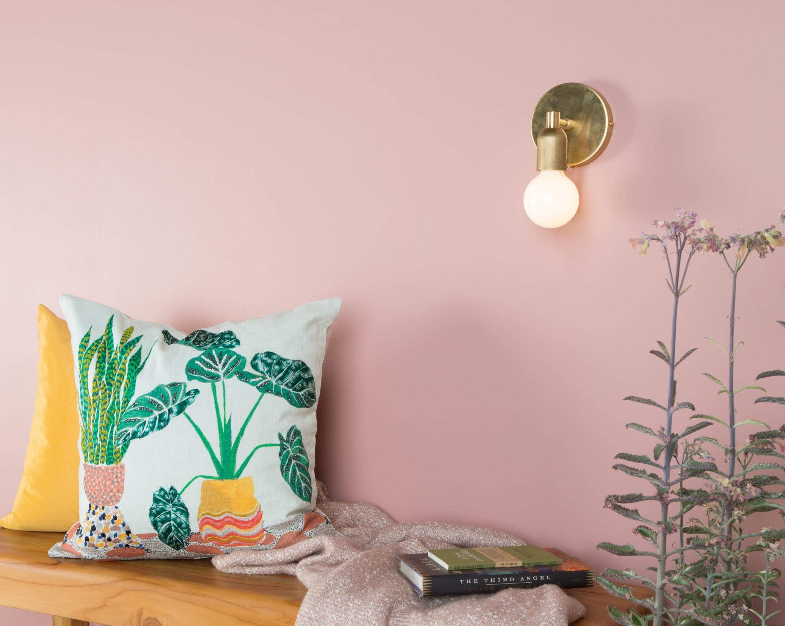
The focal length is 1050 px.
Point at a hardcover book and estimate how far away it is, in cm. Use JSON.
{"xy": [492, 577], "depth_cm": 163.7}
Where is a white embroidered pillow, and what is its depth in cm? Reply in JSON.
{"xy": [195, 432], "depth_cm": 180.7}
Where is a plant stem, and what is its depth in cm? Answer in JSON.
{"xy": [731, 378], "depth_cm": 153.6}
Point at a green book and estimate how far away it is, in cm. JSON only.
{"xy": [492, 558], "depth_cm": 167.7}
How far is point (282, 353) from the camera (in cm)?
187.5
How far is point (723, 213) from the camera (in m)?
1.720
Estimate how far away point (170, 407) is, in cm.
182.1
